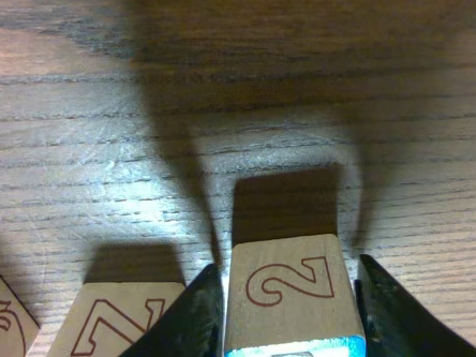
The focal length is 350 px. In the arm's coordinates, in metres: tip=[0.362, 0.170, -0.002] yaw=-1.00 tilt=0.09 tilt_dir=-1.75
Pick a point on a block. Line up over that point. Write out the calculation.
Block: pixel (292, 312)
Going straight down, the gripper lands at: (278, 269)
Error right in the picture ≈ 0.002 m
Error up in the picture ≈ 0.011 m, ignoring height (the point only appears below the landing spot because of the viewpoint)
Picture right, in the arm's axes = (cos(yaw), sin(yaw)) = (cos(-1.00), sin(-1.00)) = (0.540, -0.841)
Picture up, in the arm's axes = (-sin(yaw), cos(yaw)) = (0.841, 0.540)
Move = error right × picture right + error up × picture up = 0.002 × (0.540, -0.841) + 0.011 × (0.841, 0.540) = (0.010, 0.004) m
New position = tip + move = (0.362, 0.170) + (0.010, 0.004) = (0.372, 0.174) m
Length of the move = √(0.010² + 0.004²) = 0.011 m
Lined up before the move (within 0.02 m)? 0.011 < 0.02, so yes
